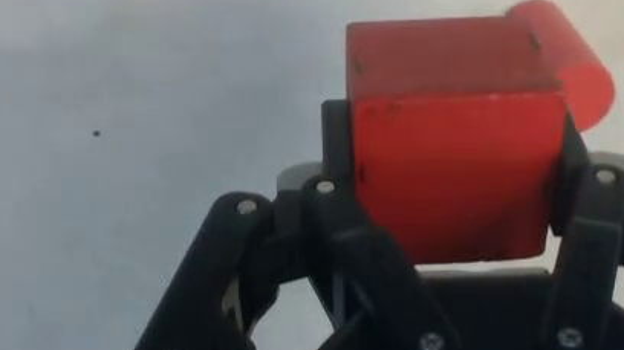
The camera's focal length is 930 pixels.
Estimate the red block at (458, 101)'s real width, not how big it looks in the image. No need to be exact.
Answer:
The estimated width of the red block at (458, 101) is 4 cm.
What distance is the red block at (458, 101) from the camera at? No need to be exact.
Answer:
The camera sees the red block at (458, 101) at a depth of 18 cm.
